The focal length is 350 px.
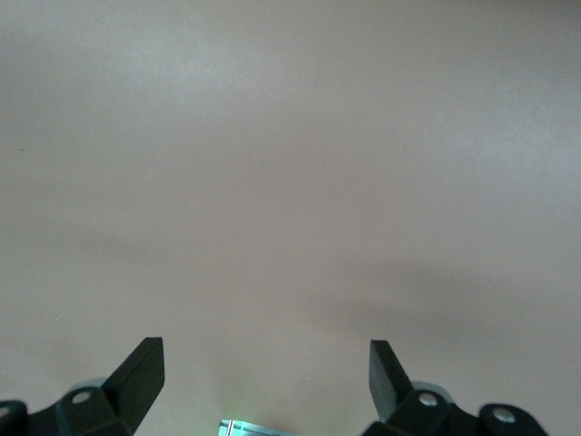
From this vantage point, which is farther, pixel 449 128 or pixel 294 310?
pixel 294 310

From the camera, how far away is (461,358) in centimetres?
60.7

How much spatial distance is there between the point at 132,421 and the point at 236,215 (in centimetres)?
46.3

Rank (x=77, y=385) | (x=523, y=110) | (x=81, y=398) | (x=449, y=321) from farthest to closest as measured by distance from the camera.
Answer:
1. (x=77, y=385)
2. (x=449, y=321)
3. (x=523, y=110)
4. (x=81, y=398)

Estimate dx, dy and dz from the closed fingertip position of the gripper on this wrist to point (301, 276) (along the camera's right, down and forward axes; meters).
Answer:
(0.026, 0.037, 0.431)

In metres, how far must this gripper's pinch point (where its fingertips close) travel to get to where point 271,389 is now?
0.538

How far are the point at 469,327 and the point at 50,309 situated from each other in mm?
743

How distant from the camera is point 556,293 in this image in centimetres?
57.6

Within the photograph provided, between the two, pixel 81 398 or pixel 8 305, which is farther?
pixel 8 305

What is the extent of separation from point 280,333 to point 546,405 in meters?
0.484

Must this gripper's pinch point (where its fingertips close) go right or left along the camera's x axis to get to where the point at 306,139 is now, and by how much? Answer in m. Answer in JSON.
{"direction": "right", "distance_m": 0.032}

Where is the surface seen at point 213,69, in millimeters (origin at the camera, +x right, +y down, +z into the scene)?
(-121, -230, 537)

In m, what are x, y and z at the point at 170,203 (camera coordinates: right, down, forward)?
(-0.203, -0.027, 0.581)

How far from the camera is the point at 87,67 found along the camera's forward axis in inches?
21.47

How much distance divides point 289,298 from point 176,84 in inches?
15.39

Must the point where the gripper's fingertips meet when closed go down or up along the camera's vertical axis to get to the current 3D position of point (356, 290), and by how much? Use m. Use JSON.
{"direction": "down", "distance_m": 0.060}

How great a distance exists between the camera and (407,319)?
0.599 meters

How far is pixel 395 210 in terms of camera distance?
565mm

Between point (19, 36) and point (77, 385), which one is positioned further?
point (77, 385)

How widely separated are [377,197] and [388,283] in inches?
5.82

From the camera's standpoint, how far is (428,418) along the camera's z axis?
0.317 feet

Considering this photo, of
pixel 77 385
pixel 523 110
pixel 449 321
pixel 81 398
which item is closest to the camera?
pixel 81 398

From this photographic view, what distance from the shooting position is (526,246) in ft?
1.853

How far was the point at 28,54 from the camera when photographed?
0.545 m

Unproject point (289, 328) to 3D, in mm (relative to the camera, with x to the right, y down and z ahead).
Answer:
(-6, 190, 614)

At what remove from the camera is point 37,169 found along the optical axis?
1.905 ft

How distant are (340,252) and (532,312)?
0.339 metres
